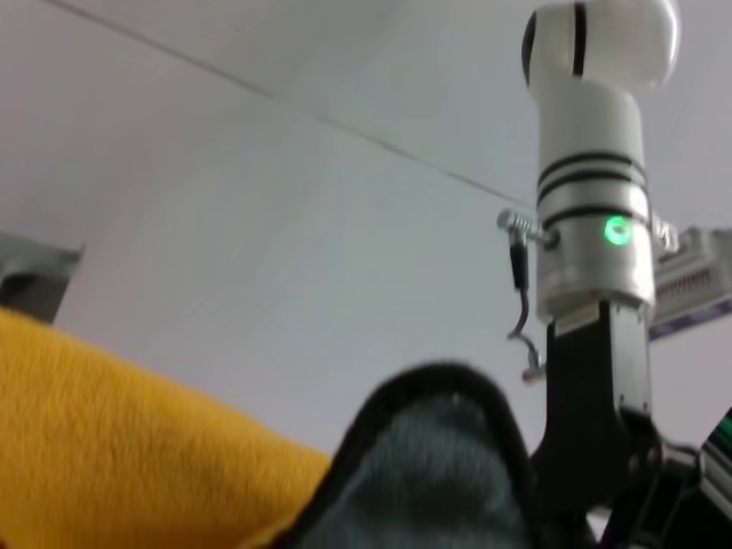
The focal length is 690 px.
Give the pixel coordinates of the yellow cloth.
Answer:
(127, 447)

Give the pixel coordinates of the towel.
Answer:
(440, 482)

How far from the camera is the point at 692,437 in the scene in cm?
89.0

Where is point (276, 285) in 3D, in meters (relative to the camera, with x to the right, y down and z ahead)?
(-0.093, 0.009, 0.663)

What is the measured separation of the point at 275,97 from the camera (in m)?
0.579

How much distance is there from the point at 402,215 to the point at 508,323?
0.182 meters

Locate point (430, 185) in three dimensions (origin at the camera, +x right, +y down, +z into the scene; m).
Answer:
(0.053, -0.084, 0.646)

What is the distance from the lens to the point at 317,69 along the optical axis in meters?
0.575

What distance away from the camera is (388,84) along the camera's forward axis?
59.2 cm

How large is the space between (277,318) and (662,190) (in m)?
0.404

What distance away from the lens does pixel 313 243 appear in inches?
25.57

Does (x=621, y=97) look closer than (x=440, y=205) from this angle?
Yes

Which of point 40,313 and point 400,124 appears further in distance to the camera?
point 400,124

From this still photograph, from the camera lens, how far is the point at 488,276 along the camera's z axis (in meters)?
0.708

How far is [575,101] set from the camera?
34.9 cm

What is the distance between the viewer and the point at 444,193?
652 mm

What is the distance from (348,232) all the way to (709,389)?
1.676 ft

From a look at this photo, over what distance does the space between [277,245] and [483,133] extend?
0.215 metres

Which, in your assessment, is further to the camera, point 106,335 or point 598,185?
point 106,335
